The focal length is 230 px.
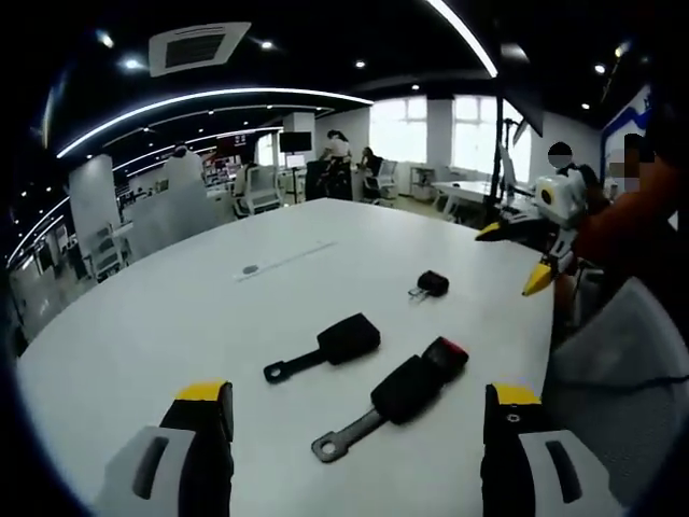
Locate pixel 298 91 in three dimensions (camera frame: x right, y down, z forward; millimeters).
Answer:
(-1293, -4192, 3759)

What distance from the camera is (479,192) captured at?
172.6 centimetres

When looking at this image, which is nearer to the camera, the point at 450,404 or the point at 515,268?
the point at 450,404

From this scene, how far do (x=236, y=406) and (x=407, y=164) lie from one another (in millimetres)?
5308

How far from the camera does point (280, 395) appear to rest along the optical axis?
0.748 feet

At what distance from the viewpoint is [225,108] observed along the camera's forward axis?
11.854 feet

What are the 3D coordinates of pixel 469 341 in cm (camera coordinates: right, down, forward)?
(16.4, 9.4, 29.1)

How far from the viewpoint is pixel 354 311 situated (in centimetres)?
36.1

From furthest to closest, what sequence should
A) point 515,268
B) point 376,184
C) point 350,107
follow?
point 350,107
point 376,184
point 515,268

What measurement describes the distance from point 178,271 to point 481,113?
521.0 centimetres

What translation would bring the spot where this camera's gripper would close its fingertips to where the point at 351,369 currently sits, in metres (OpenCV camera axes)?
(-0.009, 0.055, 0.148)

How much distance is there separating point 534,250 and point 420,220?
1.423ft

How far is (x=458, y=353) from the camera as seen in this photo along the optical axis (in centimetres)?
24.1

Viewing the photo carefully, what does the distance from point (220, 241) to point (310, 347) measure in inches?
23.61

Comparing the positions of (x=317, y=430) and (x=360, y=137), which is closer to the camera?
(x=317, y=430)

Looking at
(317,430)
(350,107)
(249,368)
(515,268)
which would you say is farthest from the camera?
(350,107)

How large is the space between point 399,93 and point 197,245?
18.401 ft

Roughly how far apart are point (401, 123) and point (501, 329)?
561.5 cm

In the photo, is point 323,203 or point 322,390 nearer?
point 322,390

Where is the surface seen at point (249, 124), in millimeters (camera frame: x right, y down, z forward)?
(-3220, -4597, 5191)

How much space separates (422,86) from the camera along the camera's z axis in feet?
11.799

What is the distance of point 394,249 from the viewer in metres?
0.571

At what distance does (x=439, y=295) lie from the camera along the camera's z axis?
0.393 meters

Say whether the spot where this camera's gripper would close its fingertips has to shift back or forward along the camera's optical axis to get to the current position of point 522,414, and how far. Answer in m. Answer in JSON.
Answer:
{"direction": "back", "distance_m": 0.057}

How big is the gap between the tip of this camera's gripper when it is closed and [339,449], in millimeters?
121

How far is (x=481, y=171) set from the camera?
12.220ft

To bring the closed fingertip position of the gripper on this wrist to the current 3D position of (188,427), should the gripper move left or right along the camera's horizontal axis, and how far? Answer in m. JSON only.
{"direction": "left", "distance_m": 0.065}
